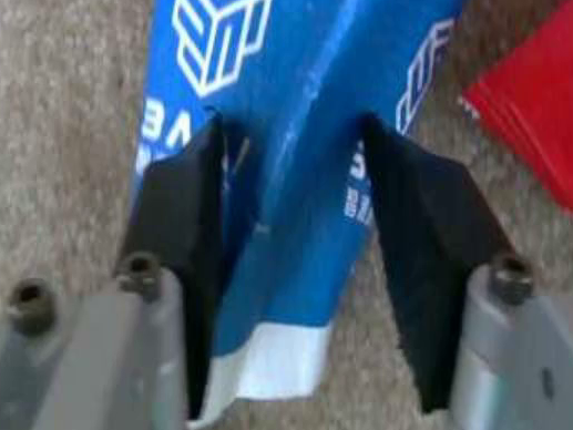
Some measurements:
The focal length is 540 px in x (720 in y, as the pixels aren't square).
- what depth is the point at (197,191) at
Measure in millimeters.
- 99 mm.
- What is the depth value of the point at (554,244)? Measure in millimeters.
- 129 mm.
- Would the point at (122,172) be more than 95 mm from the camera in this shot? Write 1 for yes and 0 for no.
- 1
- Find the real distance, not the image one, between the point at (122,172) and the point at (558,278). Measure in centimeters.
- 11.3 cm.
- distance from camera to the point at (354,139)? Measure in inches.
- 4.8 in.
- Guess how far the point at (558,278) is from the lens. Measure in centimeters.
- 13.0 cm.
